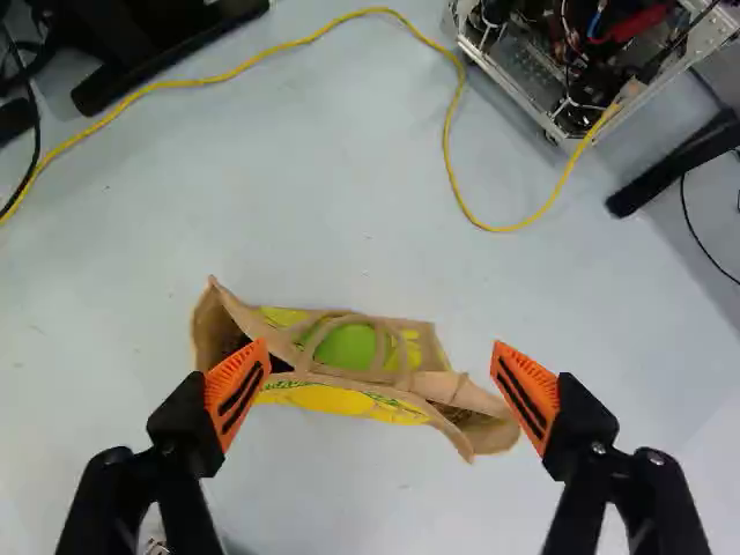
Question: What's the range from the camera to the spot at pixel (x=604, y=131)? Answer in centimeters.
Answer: I'd estimate 61.0 cm.

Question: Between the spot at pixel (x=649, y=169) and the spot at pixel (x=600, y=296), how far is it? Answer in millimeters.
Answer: Close to 380 mm.

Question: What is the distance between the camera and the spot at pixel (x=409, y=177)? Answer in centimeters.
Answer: The camera is 73.3 cm from the spot at pixel (x=409, y=177).

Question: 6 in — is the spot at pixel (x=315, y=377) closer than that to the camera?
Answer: no

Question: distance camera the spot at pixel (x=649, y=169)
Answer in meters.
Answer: Around 0.733 m.

